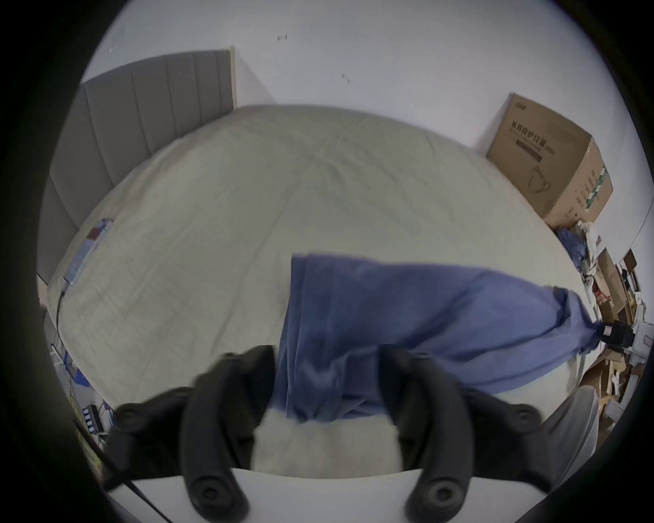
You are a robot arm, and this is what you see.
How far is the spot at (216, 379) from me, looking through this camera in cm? It's about 6.1 centimetres away.
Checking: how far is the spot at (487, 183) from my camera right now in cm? Around 45.8 centimetres.
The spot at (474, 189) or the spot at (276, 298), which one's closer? The spot at (276, 298) is nearer.
